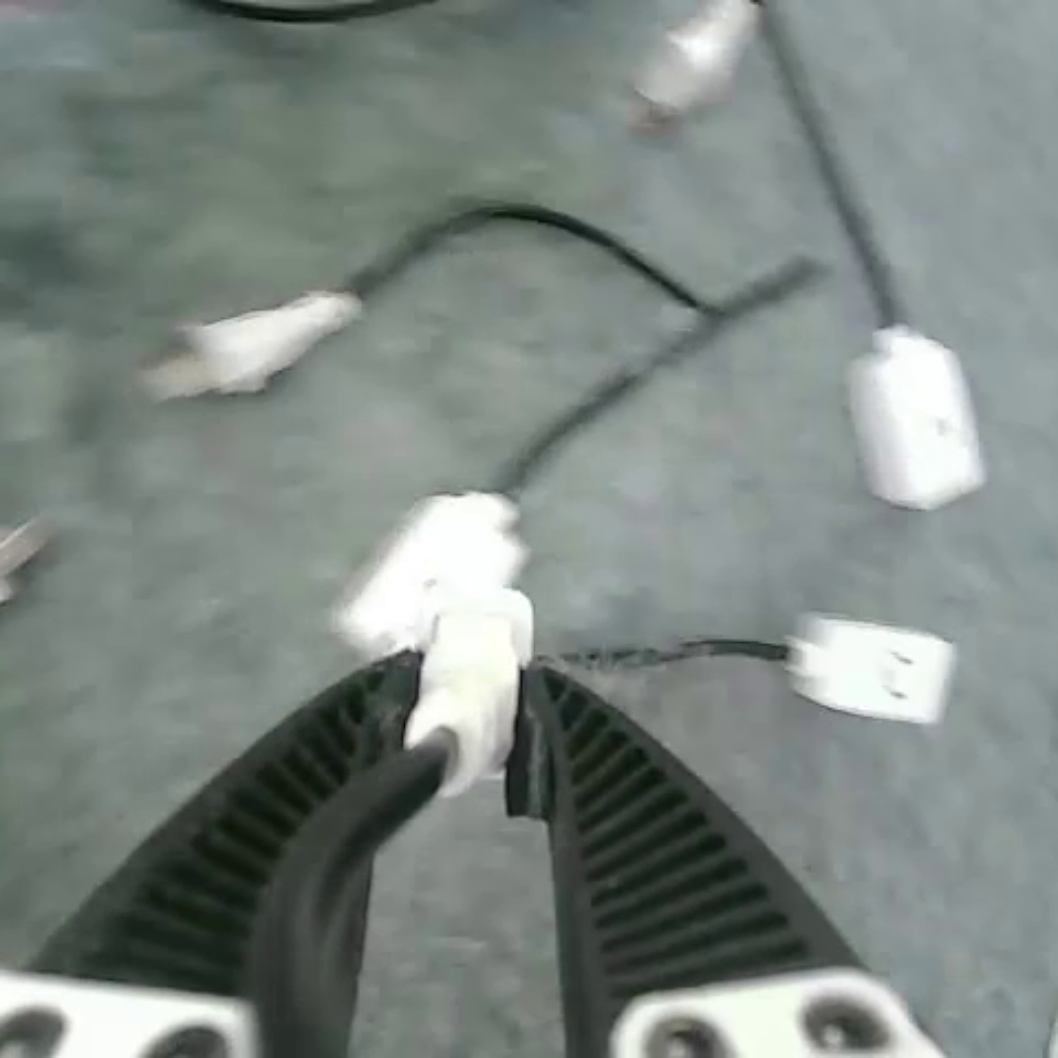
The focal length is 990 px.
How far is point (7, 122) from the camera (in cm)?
24.8
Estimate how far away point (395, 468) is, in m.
0.290
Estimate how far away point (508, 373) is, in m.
0.301
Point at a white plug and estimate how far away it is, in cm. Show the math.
Position in the image: (909, 397)
Opposite edges: (892, 326), (934, 507)
Span in the image = sqrt((934 - 892)^2 + (507 - 326)^2) = 186 px
True span: about 6.7 cm
Depth = focal length * true span / span in the image = 990 * 6.7 / 186 = 35.7 cm
